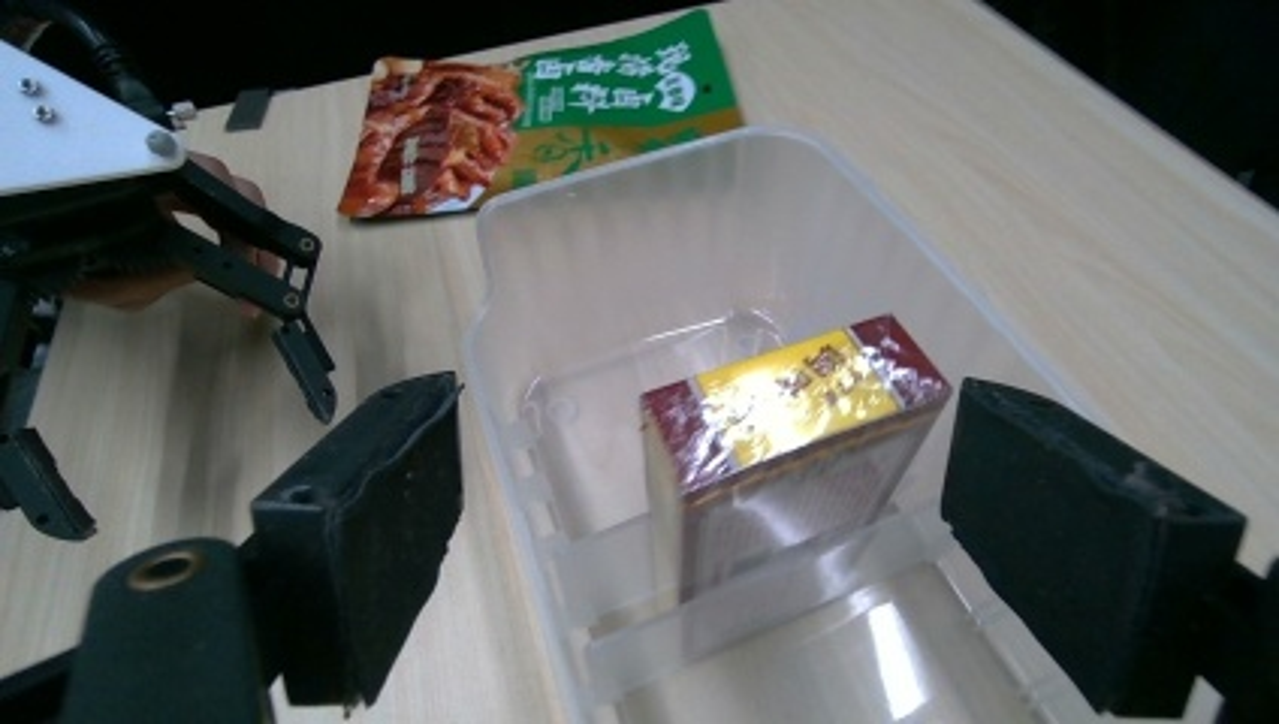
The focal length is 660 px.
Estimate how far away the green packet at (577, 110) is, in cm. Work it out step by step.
Physical size ≈ 23.0 cm
Endpoints: (356, 145), (732, 87)
Apparent size = √((732 − 356)² + (145 − 87)²) = 380 px
Depth = focal length × physical size ÷ apparent size = 660 × 23.0 ÷ 380 = 39.9 cm
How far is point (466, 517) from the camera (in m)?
0.252
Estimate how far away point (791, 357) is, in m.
0.135
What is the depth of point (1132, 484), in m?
0.067
